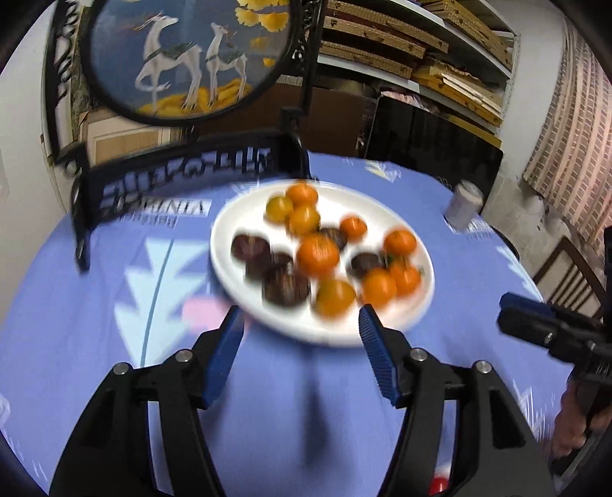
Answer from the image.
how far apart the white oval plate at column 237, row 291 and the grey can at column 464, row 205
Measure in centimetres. Approx. 43.5 cm.
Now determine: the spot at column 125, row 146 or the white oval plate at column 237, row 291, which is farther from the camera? The spot at column 125, row 146.
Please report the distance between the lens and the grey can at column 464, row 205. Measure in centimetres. Approx. 37.8 cm.
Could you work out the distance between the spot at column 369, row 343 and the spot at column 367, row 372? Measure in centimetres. Approx. 10.8 cm.
